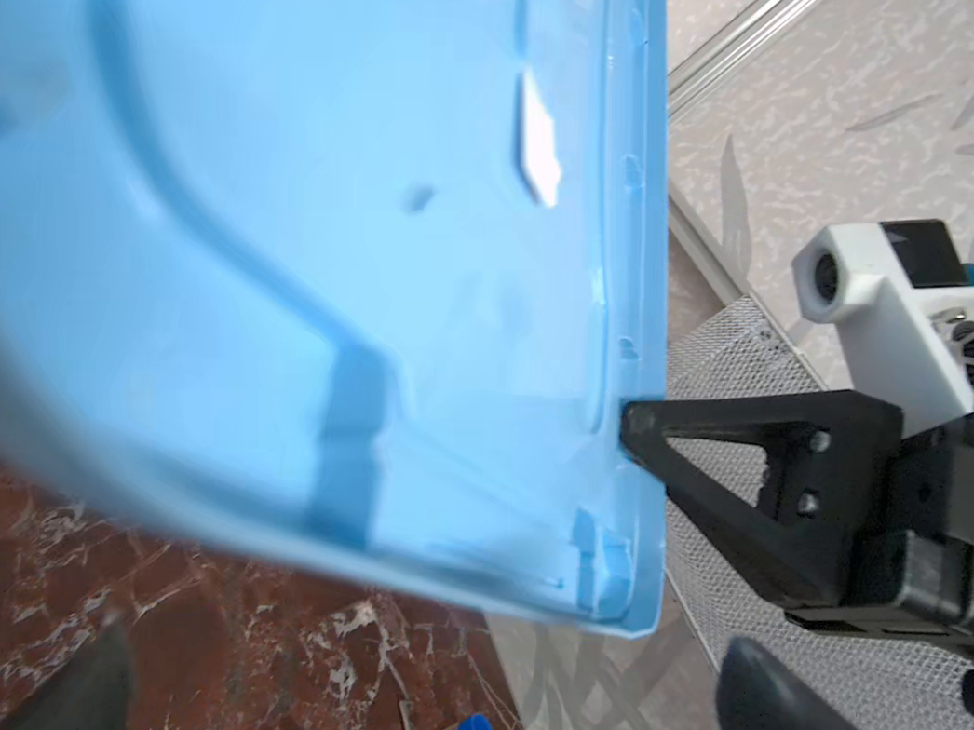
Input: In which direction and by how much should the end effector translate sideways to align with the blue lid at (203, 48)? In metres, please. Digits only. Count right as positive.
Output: -0.018
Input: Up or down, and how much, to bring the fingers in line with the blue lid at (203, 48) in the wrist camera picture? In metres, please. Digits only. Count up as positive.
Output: 0.083
